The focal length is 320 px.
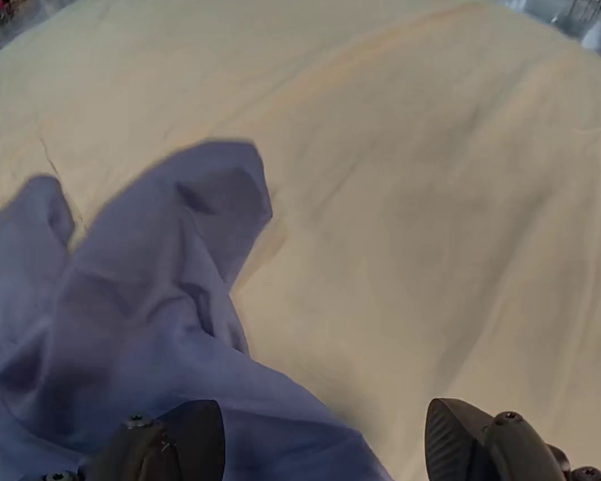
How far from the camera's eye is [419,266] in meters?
0.158

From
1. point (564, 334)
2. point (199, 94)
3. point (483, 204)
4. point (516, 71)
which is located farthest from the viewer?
point (516, 71)

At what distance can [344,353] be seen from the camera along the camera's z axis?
0.140 meters

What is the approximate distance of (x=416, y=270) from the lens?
15.7cm

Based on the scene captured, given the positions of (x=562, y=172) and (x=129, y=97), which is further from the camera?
(x=129, y=97)

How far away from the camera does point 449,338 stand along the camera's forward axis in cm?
13.8

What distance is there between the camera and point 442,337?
0.139 metres

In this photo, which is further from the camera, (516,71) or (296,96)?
(516,71)

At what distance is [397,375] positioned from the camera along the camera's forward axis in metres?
0.133

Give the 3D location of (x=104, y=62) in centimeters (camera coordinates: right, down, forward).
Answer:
(-24.7, -22.4, 31.4)

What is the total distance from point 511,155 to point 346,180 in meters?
0.133

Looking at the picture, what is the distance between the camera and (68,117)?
25.7 cm

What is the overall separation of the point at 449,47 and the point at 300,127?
0.228 metres

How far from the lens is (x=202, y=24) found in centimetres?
33.9

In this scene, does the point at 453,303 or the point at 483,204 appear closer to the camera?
the point at 453,303

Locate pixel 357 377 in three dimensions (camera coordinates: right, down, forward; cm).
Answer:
(2.6, 6.2, 13.5)

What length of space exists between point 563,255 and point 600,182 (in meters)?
0.111

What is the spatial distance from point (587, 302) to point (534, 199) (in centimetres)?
7.8

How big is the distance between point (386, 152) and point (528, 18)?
0.574 metres

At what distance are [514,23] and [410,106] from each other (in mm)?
403

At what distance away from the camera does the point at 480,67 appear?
270 millimetres

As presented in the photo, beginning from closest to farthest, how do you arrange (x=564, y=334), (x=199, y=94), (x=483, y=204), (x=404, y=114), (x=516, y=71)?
1. (x=564, y=334)
2. (x=483, y=204)
3. (x=404, y=114)
4. (x=199, y=94)
5. (x=516, y=71)

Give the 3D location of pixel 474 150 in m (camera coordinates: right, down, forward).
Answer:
(0.123, -0.067, 0.202)
